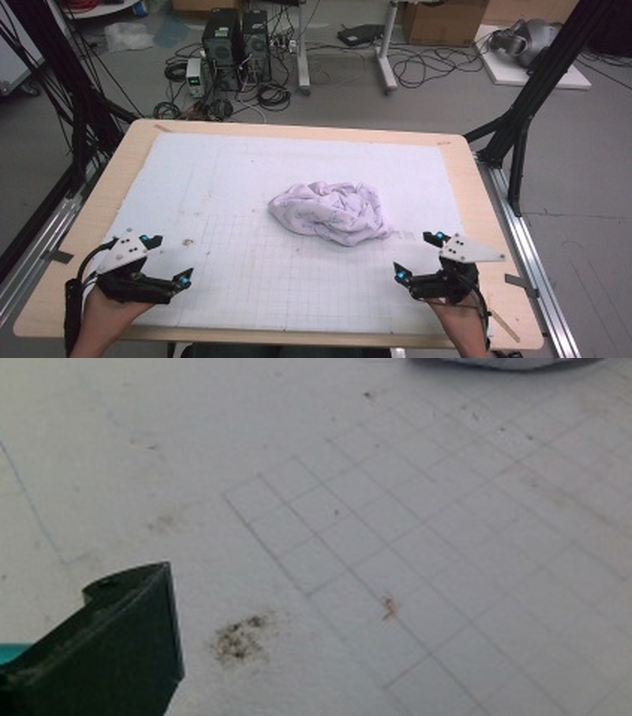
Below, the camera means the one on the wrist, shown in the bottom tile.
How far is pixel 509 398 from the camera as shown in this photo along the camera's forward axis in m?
0.264

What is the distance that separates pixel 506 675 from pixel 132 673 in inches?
4.99

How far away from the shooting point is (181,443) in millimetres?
267

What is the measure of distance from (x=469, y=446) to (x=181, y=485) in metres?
0.138

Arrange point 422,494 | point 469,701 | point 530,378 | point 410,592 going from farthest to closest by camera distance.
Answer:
point 530,378 → point 422,494 → point 410,592 → point 469,701

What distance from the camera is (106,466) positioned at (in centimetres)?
26.0

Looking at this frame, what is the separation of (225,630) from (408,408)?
0.499 feet

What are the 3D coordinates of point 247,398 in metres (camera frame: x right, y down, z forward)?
(-0.037, -0.076, 0.288)

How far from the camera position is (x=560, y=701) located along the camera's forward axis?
15.6cm

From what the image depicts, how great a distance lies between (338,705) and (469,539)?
87 millimetres

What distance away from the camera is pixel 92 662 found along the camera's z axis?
0.071m

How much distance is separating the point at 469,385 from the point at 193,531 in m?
0.167

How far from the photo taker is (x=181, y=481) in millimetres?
247

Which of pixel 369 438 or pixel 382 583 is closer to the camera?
pixel 382 583

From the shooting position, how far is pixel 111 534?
229 mm

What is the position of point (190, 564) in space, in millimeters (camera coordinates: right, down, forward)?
(-50, 12, 212)

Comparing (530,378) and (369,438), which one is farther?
(530,378)

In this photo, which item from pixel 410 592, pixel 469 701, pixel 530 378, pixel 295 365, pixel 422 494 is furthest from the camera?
pixel 295 365

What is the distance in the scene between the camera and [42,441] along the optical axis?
0.280 m

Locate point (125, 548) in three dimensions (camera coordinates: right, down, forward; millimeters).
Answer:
(-79, 5, 222)

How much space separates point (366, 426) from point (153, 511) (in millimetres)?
110

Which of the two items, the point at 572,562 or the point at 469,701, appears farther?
the point at 572,562

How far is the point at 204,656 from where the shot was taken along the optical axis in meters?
0.184
